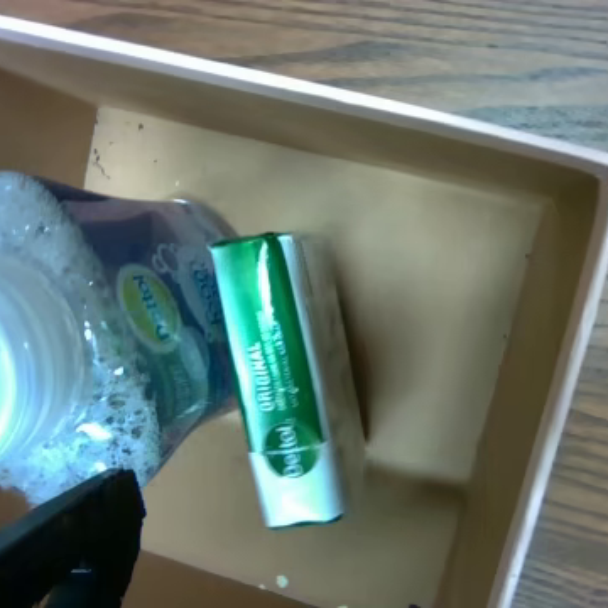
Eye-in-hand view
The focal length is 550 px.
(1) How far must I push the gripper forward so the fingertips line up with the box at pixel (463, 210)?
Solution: 12.8 centimetres ahead.
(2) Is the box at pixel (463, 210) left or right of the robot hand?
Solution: My answer: right.
